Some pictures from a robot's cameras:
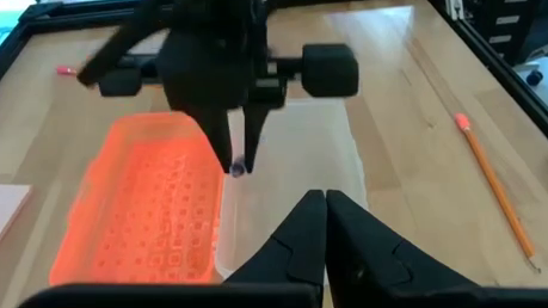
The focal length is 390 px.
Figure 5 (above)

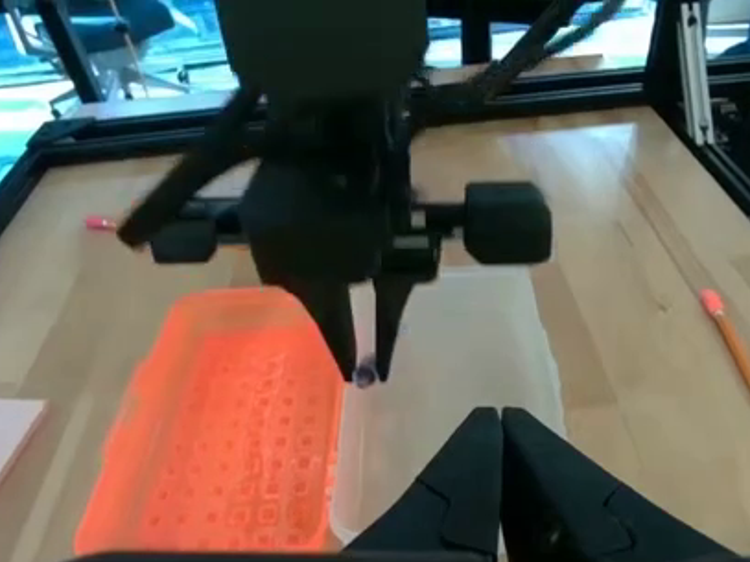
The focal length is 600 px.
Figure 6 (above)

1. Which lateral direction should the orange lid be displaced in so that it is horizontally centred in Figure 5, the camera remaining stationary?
right
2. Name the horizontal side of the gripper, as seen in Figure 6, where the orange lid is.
left
